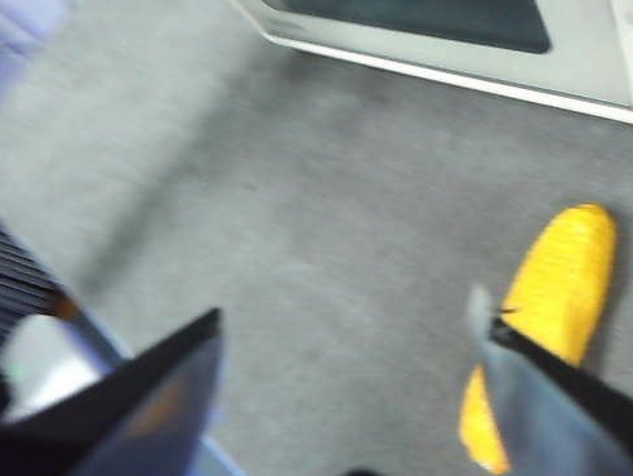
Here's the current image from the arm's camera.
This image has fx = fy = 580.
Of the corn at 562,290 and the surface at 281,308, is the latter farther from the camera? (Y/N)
Y.
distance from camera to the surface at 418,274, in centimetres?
Roughly 34.6 centimetres.
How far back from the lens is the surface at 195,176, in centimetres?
Roughly 49.7 centimetres.
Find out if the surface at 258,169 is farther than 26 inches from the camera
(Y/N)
N.
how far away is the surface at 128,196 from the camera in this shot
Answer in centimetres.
Roughly 53.6 centimetres.
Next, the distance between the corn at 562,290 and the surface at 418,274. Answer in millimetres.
Roughly 95 millimetres.
